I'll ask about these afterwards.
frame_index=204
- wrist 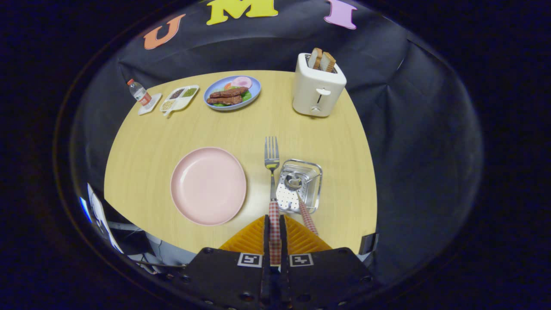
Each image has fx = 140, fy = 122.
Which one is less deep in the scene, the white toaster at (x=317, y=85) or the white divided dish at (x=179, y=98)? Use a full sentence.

Of the white toaster at (x=317, y=85) and the white divided dish at (x=179, y=98), the shallower in depth is the white toaster.

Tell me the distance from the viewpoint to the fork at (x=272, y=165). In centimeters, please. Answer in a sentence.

The distance between the camera and the fork at (x=272, y=165) comes out to 18.7 centimetres.

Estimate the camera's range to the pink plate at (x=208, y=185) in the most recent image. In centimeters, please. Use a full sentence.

The depth of the pink plate at (x=208, y=185) in the most recent image is 29.7 centimetres.

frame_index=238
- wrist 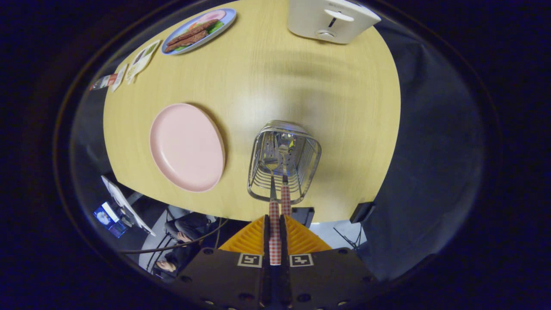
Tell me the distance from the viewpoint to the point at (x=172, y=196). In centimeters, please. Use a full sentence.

The camera is separated from the point at (x=172, y=196) by 31.1 centimetres.

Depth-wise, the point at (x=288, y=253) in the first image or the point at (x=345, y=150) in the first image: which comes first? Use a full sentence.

Out of the point at (x=288, y=253) in the first image and the point at (x=345, y=150) in the first image, closest to the camera is the point at (x=288, y=253) in the first image.

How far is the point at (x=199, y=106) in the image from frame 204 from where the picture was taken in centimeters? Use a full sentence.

The camera sees the point at (x=199, y=106) in the image from frame 204 at a depth of 40.1 centimetres.

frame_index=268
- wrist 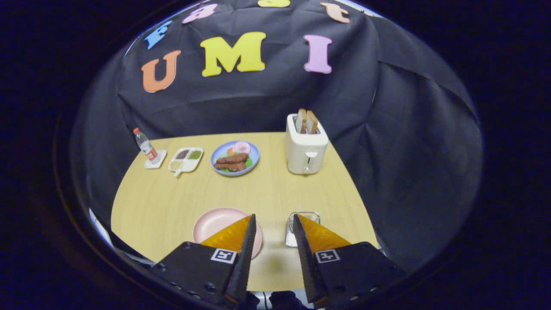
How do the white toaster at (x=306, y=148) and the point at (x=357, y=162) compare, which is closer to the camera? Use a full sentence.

Depth-wise, of the white toaster at (x=306, y=148) and the point at (x=357, y=162), the nearer is the white toaster at (x=306, y=148).

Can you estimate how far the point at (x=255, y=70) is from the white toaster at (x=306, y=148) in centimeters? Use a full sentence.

The Euclidean distance from the white toaster at (x=306, y=148) to the point at (x=255, y=70) measures 53.1 centimetres.

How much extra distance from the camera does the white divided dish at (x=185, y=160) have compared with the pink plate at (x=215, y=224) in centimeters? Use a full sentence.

From the camera, the white divided dish at (x=185, y=160) is more distant than the pink plate at (x=215, y=224) by 17.8 centimetres.

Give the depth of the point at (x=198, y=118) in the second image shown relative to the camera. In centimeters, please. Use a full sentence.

The camera sees the point at (x=198, y=118) in the second image shown at a depth of 21.8 centimetres.

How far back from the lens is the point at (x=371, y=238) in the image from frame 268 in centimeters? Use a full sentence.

The estimated depth of the point at (x=371, y=238) in the image from frame 268 from the camera is 29.1 centimetres.

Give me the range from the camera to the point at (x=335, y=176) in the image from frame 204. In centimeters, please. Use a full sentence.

The point at (x=335, y=176) in the image from frame 204 appears at a camera distance of 33.9 centimetres.

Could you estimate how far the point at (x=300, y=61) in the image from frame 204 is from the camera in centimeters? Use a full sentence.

The range from the camera to the point at (x=300, y=61) in the image from frame 204 is 29.4 centimetres.

